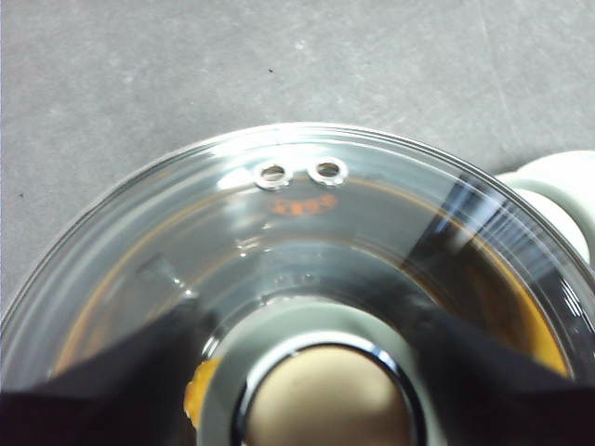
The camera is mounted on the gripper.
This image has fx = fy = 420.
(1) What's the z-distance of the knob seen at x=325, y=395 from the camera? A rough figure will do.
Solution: roughly 10 centimeters
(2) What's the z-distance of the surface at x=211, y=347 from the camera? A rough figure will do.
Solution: roughly 12 centimeters
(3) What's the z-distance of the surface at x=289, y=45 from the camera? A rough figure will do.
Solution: roughly 39 centimeters
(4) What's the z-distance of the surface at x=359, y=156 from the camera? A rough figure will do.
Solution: roughly 17 centimeters
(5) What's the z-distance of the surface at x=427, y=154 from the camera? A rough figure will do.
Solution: roughly 16 centimeters
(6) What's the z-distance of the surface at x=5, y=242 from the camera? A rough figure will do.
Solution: roughly 31 centimeters
